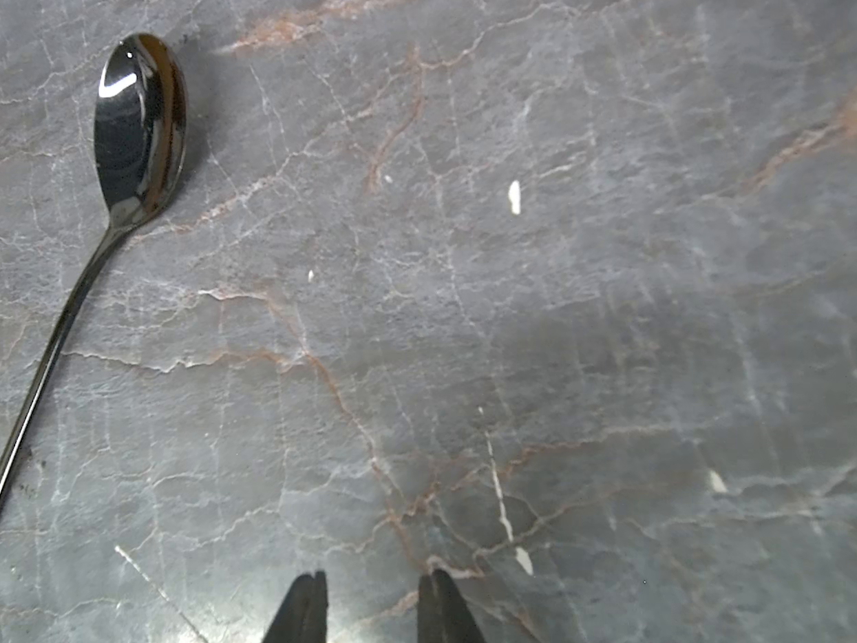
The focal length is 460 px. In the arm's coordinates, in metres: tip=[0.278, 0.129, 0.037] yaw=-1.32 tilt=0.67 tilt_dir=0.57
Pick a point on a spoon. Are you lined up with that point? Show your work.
Spoon: at (144, 99)
Spot straight below the gripper: (403, 552)
Error right in the picture: about -0.074 m
Error up in the picture: about 0.121 m
Picture right, in the arm's axes = (cos(yaw), sin(yaw)) = (cos(-1.32), sin(-1.32)) = (0.248, -0.969)
Picture up, in the arm's axes = (-sin(yaw), cos(yaw)) = (0.969, 0.248)
Move = error right * picture right + error up * picture up = -0.074 * (0.248, -0.969) + 0.121 * (0.969, 0.248) = (0.099, 0.102) m
New position = tip + move = (0.278, 0.129) + (0.099, 0.102) = (0.377, 0.231) m
Length of the move = sqrt(0.099^2 + 0.102^2) = 0.142 m
Lined up (within 0.02 m)? 0.142 >= 0.02, so no
